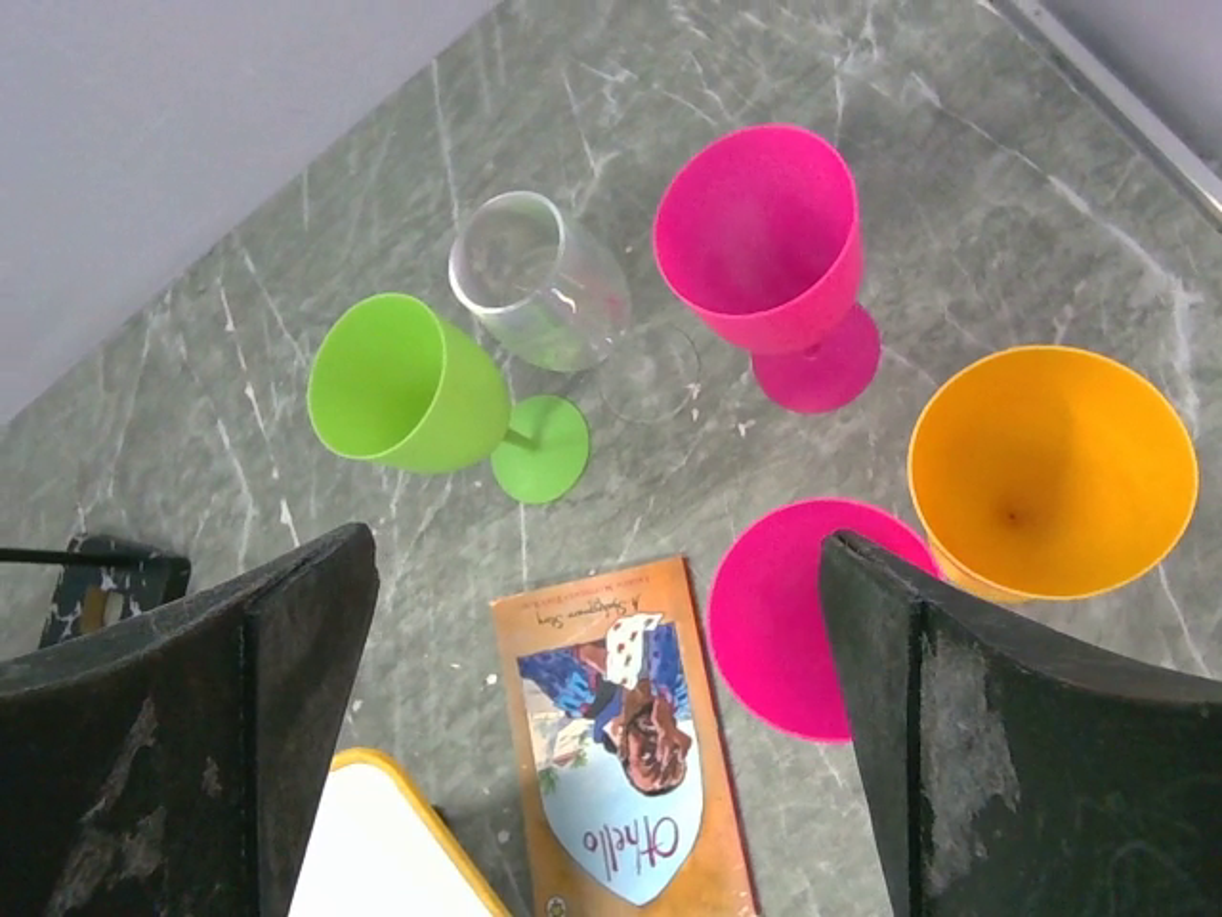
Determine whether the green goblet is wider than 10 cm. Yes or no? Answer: no
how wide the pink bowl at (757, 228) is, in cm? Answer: 9.2
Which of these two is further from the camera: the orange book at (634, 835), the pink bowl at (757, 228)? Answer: orange book
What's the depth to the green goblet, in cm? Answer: 41.8
